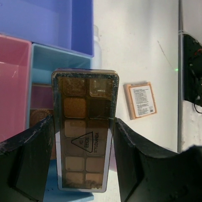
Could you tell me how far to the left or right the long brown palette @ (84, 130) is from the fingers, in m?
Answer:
Right: 0.001 metres.
